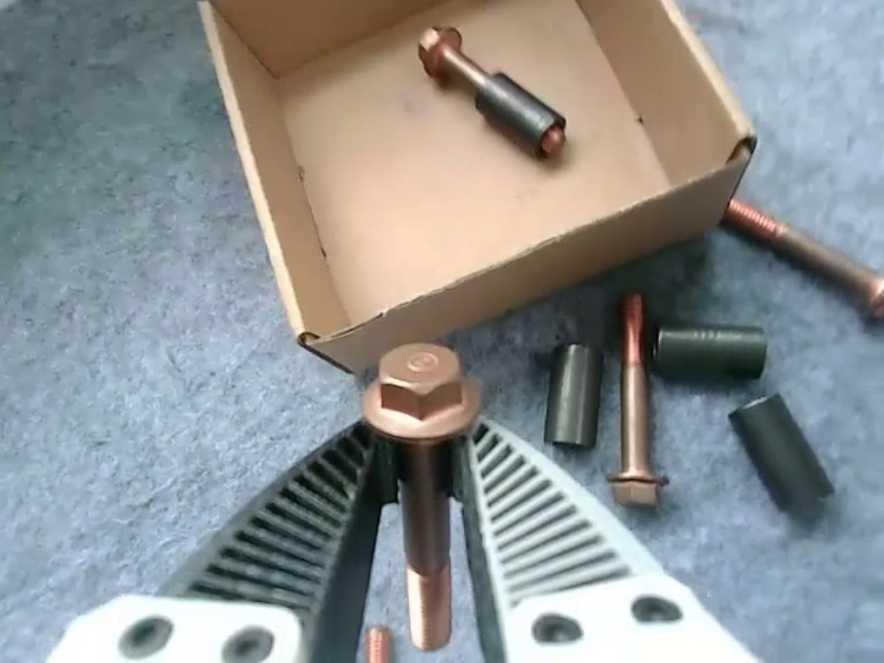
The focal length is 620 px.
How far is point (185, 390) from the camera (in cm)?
26.2
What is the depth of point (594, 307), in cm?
23.6
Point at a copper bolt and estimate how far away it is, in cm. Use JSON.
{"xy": [858, 276], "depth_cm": 21.1}
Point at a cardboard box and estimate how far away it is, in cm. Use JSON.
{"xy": [409, 224], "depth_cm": 25.8}
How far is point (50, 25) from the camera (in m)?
0.34
